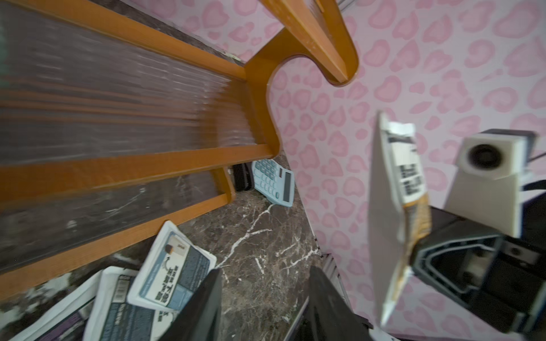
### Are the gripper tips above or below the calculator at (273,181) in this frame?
below

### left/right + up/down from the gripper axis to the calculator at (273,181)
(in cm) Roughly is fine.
right by 2 centimeters, down by 17 centimeters

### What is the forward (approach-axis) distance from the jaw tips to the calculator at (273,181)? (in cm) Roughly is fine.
39 centimeters

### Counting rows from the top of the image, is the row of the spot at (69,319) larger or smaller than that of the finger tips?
larger

